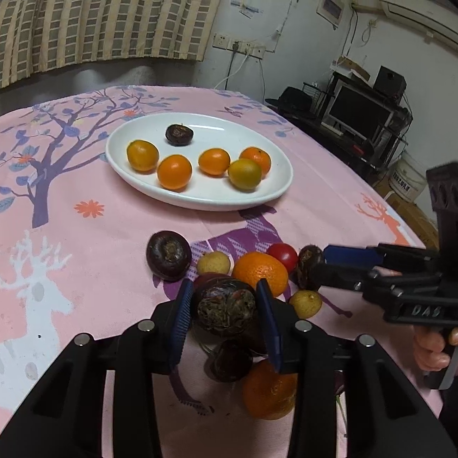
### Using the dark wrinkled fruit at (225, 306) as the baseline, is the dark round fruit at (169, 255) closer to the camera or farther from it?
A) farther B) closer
A) farther

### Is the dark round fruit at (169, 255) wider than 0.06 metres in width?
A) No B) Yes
A) No

